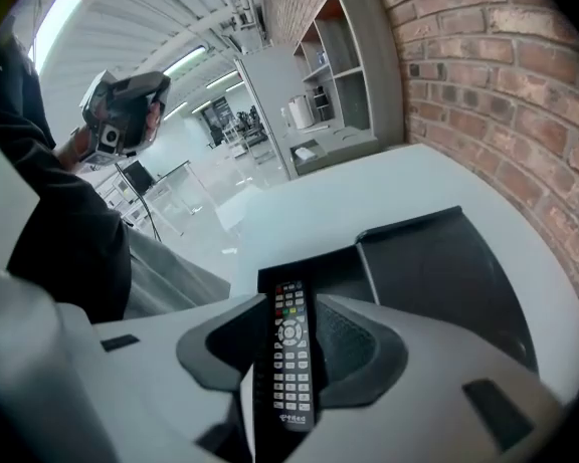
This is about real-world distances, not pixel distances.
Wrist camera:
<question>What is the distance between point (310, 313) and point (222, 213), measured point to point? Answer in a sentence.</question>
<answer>They're about 110.6 centimeters apart.</answer>
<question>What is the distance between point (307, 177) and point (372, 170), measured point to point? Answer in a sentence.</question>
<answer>They're about 18.1 centimeters apart.</answer>
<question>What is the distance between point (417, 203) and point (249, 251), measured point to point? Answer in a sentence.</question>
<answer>They're about 34.9 centimeters apart.</answer>
